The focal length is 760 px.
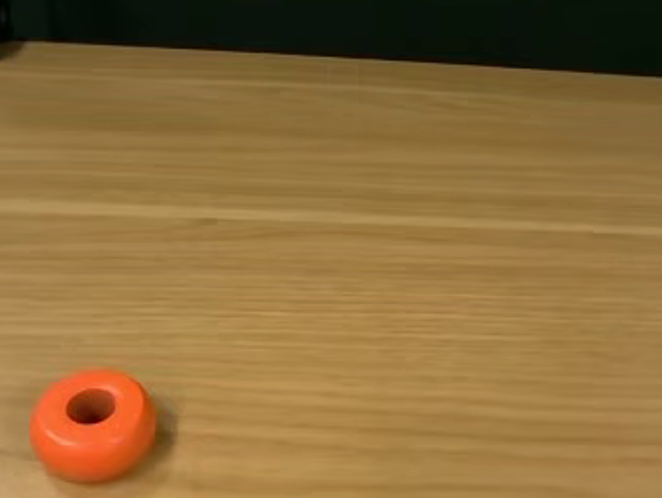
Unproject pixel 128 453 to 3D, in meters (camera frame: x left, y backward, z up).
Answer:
(0.070, -0.261, -0.071)

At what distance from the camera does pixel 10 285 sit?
351 mm

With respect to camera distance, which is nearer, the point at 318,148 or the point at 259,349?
the point at 259,349

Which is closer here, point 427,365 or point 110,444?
point 110,444

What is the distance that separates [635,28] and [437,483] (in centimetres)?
53.7

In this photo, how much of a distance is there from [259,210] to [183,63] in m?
0.210

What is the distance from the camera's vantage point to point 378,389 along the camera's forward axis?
12.31 inches

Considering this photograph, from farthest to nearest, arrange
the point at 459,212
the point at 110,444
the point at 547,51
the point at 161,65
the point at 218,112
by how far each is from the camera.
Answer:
the point at 547,51 > the point at 161,65 > the point at 218,112 > the point at 459,212 > the point at 110,444

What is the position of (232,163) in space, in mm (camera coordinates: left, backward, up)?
(59, -459, 51)

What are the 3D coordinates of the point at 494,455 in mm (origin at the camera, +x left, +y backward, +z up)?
(-63, -288, -79)

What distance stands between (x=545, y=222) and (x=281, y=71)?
0.248 meters

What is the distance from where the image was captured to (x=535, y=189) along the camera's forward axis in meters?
0.460

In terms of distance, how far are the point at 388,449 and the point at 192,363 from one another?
0.296ft

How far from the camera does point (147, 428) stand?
27.0 centimetres

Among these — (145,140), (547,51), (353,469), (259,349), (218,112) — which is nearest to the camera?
(353,469)

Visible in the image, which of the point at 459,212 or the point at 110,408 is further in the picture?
the point at 459,212

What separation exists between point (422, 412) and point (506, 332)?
69 millimetres

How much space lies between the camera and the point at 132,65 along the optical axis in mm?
570

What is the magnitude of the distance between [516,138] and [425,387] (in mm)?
253

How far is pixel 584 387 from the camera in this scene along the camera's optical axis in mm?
322

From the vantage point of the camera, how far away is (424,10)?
675mm

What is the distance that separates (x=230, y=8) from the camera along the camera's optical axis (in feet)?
2.239

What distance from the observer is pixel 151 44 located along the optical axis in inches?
27.36
